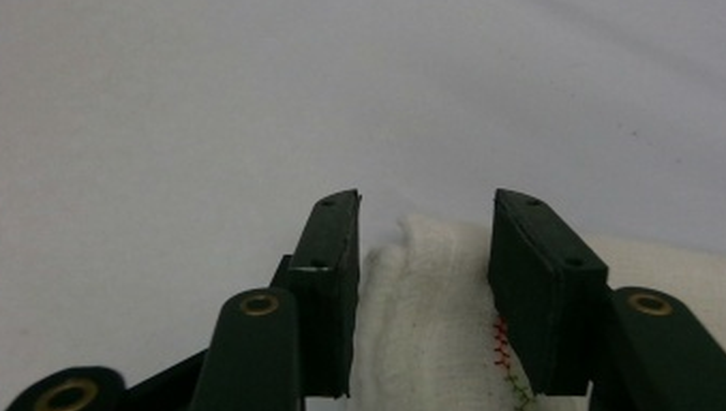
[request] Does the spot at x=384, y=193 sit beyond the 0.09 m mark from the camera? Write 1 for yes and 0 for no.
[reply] 1
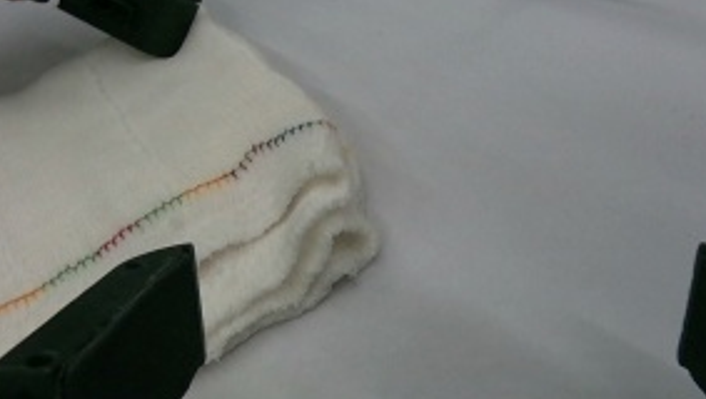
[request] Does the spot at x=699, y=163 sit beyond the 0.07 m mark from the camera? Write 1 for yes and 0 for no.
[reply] 1
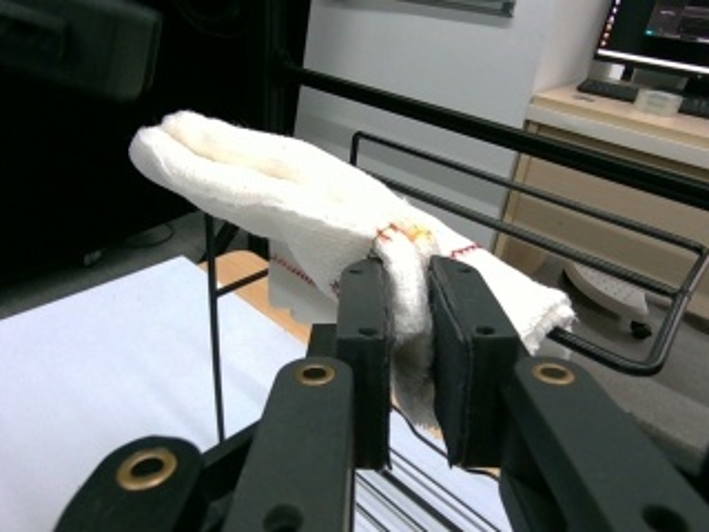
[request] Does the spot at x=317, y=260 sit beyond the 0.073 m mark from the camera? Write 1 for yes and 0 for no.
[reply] 1
